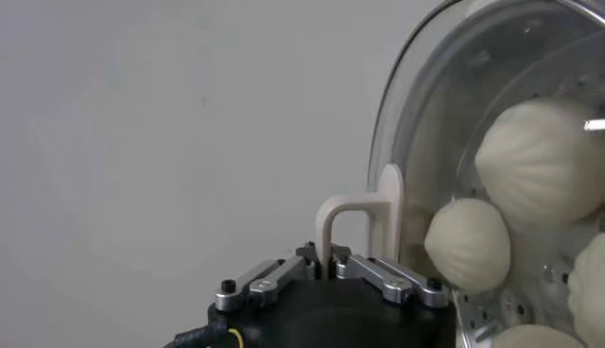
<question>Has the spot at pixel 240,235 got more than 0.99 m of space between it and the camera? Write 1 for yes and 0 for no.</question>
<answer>0</answer>
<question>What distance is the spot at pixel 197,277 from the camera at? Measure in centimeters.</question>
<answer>about 48.7 cm</answer>
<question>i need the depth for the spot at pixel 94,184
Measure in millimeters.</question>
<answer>about 473 mm</answer>
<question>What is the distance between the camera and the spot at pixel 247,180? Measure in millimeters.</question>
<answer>about 479 mm</answer>
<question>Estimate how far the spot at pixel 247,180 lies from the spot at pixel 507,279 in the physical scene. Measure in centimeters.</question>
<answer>about 35.1 cm</answer>
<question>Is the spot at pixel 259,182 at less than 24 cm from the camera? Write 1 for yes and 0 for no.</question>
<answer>0</answer>
